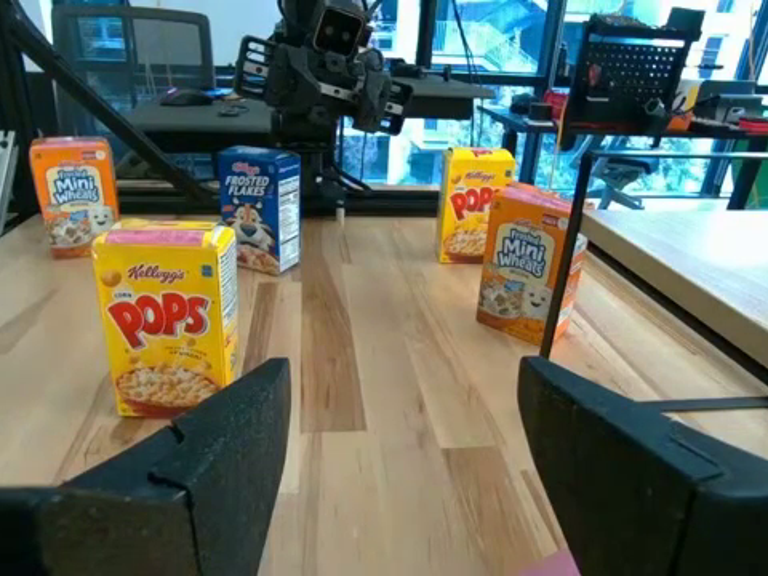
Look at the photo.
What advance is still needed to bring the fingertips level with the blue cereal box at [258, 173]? 42.6 cm
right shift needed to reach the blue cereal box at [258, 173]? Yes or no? No
